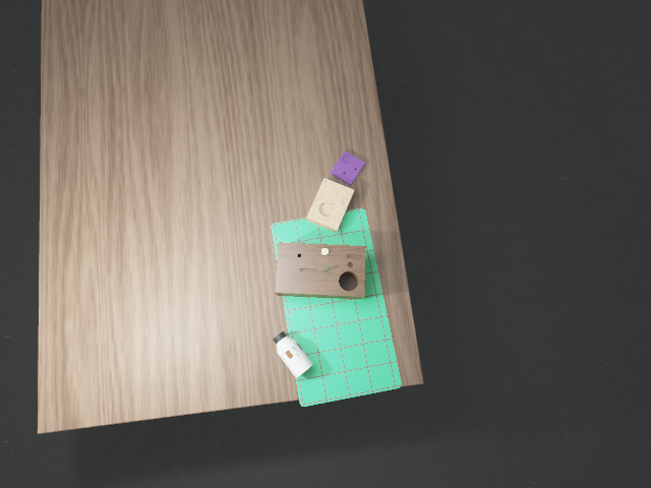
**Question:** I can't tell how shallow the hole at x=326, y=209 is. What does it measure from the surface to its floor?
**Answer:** 0.7cm

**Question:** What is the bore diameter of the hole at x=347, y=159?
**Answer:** 2.3cm

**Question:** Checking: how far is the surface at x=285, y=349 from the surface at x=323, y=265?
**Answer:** 20.0cm

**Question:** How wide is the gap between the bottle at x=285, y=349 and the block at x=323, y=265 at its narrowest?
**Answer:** 8.0cm

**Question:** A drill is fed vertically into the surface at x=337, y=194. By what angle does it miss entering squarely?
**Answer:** 0 deg

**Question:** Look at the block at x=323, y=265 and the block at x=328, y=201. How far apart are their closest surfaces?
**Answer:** 4.4cm

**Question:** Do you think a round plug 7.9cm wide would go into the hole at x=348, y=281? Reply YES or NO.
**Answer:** NO

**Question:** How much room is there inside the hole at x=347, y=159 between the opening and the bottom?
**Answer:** 0.4cm

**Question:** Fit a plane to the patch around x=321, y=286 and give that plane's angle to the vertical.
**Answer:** 90 deg

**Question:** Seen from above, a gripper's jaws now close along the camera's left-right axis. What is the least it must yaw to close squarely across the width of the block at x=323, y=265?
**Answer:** 88 deg

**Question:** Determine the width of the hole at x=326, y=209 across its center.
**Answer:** 3.5cm

